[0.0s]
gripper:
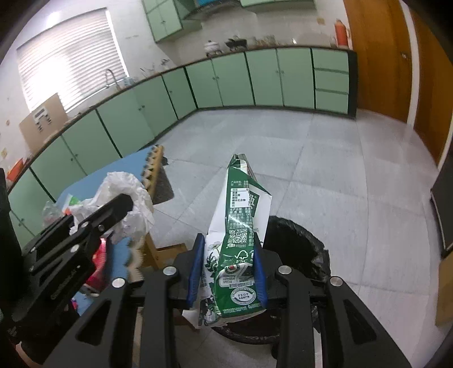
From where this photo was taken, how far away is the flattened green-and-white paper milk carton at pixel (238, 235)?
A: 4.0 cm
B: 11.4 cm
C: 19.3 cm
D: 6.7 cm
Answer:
B
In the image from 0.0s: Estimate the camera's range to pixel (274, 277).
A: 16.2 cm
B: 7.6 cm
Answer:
B
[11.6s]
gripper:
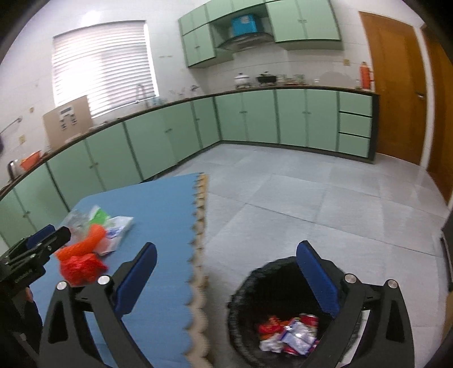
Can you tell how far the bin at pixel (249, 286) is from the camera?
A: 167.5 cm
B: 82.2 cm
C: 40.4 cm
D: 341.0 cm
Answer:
C
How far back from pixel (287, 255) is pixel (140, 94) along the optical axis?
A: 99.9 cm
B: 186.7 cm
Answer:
A
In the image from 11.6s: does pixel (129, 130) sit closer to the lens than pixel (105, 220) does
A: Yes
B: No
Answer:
B
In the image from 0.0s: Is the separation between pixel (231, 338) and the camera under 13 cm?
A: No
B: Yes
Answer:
A
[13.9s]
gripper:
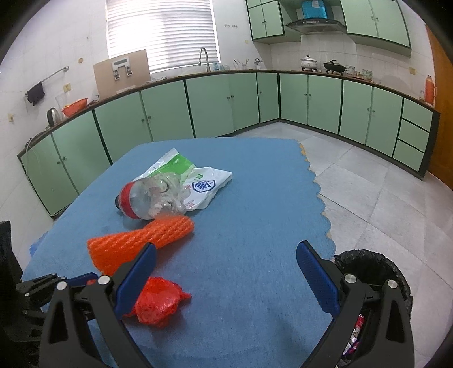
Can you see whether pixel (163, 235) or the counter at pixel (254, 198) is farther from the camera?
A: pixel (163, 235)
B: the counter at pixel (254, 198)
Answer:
B
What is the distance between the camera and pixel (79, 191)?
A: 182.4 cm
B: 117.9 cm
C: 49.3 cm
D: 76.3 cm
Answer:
B
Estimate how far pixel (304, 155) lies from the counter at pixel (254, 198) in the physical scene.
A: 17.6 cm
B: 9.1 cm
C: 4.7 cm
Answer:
A
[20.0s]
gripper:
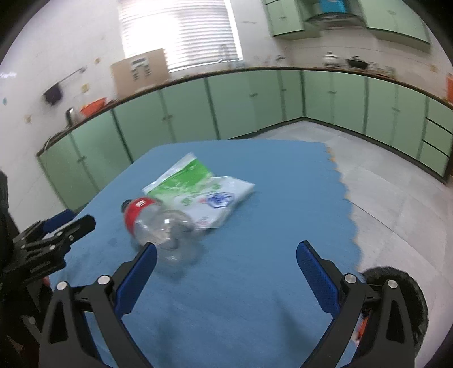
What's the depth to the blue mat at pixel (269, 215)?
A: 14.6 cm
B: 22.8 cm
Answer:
B
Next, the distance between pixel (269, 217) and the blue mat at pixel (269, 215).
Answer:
0.4 cm
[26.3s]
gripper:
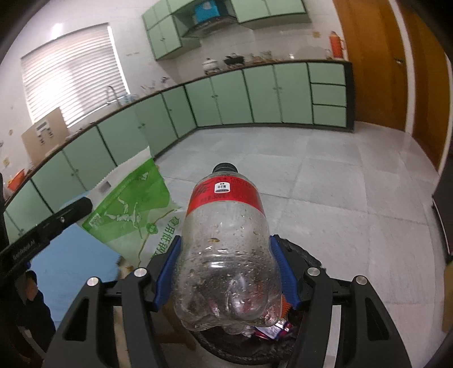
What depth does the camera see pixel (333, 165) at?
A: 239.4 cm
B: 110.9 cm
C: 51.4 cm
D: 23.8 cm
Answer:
B
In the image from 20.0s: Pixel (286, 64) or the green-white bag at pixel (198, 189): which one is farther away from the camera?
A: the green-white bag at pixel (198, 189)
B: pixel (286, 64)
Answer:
B
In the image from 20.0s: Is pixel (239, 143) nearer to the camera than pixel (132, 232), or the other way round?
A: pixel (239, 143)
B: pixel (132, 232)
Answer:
B
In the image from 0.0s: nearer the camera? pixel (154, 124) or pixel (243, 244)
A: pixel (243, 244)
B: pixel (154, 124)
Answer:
A
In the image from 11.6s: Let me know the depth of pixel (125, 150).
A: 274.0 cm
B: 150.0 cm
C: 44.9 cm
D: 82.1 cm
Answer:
B
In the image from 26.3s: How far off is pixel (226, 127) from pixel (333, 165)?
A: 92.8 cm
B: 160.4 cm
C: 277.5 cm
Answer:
B
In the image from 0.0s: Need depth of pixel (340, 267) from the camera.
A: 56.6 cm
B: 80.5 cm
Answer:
A
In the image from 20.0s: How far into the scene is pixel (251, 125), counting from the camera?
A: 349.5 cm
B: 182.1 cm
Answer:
B
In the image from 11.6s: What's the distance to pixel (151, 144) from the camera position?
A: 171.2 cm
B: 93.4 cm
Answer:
A
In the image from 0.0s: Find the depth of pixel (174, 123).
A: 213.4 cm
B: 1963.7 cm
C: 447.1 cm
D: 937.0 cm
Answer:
A
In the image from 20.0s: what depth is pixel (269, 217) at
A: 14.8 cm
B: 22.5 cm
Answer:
B
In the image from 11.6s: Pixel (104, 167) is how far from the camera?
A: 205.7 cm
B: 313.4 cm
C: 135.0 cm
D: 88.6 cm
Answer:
C
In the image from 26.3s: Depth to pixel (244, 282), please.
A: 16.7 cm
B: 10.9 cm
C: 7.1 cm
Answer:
C
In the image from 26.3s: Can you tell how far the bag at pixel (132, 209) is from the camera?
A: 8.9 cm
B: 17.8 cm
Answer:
B
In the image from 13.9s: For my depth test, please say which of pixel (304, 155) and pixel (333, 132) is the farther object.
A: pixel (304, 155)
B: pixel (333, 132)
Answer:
B
